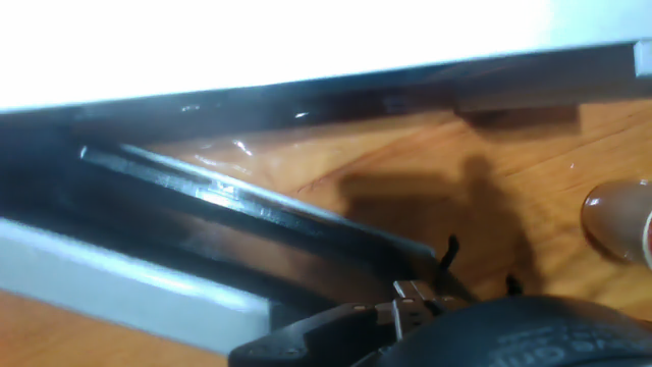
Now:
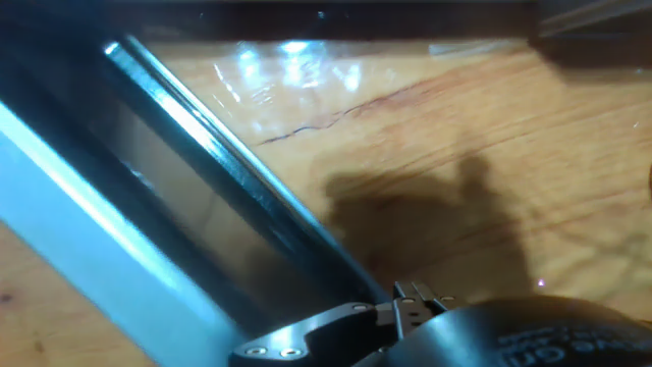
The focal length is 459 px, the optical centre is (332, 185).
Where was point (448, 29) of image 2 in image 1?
[382, 108]
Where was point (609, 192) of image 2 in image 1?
[547, 234]
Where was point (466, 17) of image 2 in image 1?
[397, 97]
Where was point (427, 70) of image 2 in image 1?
[368, 146]
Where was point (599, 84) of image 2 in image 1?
[524, 140]
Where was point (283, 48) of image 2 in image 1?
[238, 140]
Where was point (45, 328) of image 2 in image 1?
out of view
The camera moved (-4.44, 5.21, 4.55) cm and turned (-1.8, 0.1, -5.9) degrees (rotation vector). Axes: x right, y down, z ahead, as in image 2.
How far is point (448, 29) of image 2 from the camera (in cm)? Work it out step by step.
Same point in image 1: (382, 108)
Lens distortion: small
Without the rotation = (382, 108) rotated by (1.8, -0.1, 5.9) degrees = (390, 99)
Disparity in y = 99 - 29 = 70 px
Pixels from centre = 99 - 185 = -86 px
Depth = (focal length * move down - pixels from centre * move ahead) / disparity = (459 * 5.21 - (-86) * 4.55) / 70 = (2391.39 - (-391.3)) / 70 = 2782.69 / 70 = 39.8 cm
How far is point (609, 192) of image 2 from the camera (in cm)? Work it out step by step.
Same point in image 1: (547, 234)
Lens distortion: small
Without the rotation = (547, 234) rotated by (1.8, -0.1, 5.9) degrees = (540, 241)
Disparity in x = 540 - 609 = -69 px
Pixels from centre = 540 - 332 = 208 px
Depth = (focal length * move right - pixels from centre * move ahead) / disparity = (459 * (-4.44) - 208 * 4.55) / (-69) = (-2037.96 - 946.4) / (-69) = -2984.36 / (-69) = 43.3 cm
